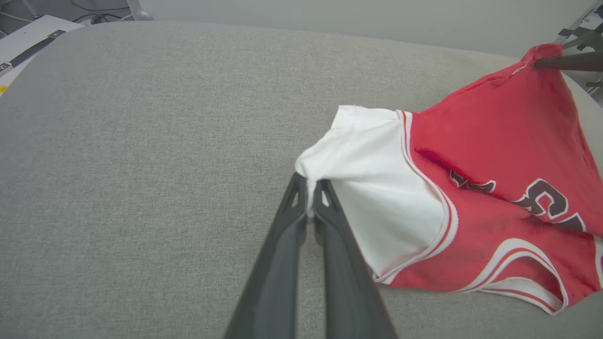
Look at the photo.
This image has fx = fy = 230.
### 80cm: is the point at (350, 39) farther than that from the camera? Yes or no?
no

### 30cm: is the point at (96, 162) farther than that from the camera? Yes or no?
no

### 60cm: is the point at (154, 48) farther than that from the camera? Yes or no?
no

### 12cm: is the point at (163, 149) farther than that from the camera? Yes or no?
yes

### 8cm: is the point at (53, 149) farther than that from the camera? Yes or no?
yes

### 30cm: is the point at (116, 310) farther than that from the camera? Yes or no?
no

